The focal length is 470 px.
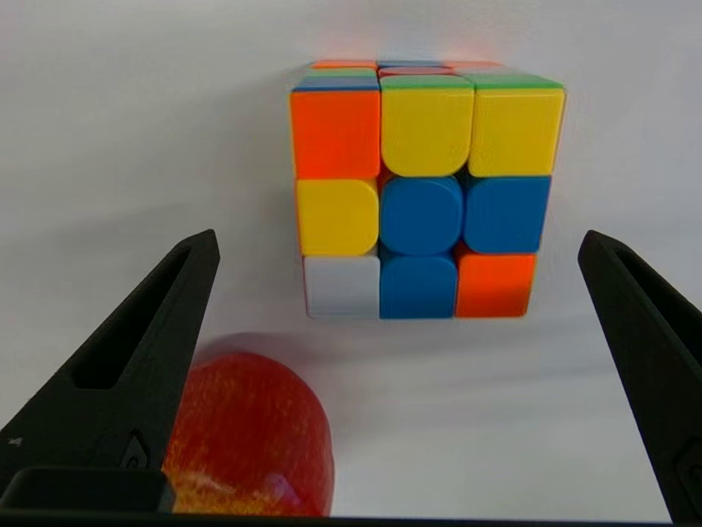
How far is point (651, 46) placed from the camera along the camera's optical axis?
18.6 cm

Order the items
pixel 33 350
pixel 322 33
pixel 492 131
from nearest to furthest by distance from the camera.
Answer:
pixel 492 131, pixel 322 33, pixel 33 350

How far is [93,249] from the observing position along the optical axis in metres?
0.214

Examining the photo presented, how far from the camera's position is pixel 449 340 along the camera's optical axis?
0.240 meters

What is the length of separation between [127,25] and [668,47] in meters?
0.211

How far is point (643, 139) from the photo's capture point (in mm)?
202

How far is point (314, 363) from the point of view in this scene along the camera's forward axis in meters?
0.241

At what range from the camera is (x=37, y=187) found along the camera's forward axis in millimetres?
202

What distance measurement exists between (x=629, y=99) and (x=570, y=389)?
14.9cm

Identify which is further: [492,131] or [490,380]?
[490,380]

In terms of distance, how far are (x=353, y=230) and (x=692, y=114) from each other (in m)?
0.165

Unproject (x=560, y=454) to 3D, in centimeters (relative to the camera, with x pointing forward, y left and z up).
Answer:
(27.2, -12.2, -11.1)

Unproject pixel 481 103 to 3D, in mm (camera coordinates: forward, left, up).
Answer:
(123, -34, 42)

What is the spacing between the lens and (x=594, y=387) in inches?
10.00

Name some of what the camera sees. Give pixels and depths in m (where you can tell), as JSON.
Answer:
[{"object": "apple", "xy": [250, 435]}, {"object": "cube", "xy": [423, 193], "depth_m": 0.134}]

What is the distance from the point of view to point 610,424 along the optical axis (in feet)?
0.866

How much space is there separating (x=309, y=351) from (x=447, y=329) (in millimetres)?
70

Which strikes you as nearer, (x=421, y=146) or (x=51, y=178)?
(x=421, y=146)
